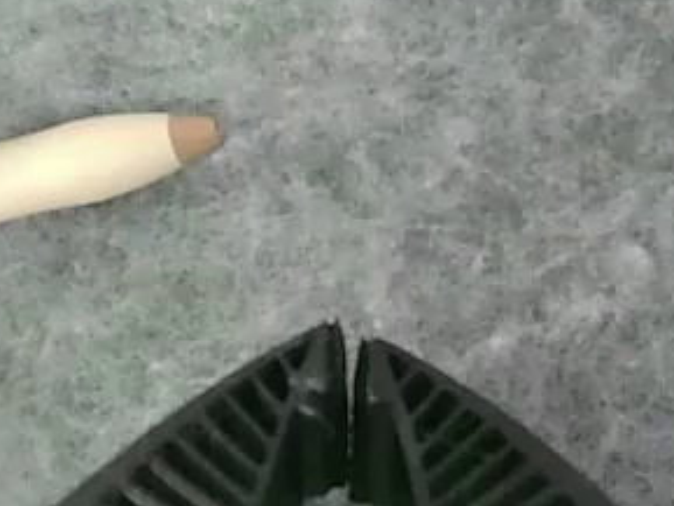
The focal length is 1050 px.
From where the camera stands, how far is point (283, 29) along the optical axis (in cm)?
14.8

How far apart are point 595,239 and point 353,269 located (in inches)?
1.30

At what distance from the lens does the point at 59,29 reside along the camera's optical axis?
0.506ft

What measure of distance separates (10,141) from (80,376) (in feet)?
0.111

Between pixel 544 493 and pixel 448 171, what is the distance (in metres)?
0.056

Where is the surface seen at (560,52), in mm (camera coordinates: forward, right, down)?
(141, 31, -28)

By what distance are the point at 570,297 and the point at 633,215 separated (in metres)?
0.014

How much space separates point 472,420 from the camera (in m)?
0.112

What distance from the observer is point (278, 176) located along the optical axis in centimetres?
14.6

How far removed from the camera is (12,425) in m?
0.150

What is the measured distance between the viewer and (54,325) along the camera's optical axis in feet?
0.491

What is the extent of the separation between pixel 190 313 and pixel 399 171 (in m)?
0.035

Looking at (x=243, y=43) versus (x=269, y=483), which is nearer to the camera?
(x=269, y=483)

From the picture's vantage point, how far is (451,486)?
0.343ft

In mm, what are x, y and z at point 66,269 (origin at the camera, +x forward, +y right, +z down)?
(150, -37, 2)

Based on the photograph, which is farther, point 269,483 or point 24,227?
point 24,227

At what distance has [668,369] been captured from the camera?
136 millimetres

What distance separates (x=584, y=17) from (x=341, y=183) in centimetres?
4.1

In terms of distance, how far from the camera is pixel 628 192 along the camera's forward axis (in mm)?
138

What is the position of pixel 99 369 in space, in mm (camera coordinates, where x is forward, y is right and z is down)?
(148, -32, 16)

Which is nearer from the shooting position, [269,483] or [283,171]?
[269,483]
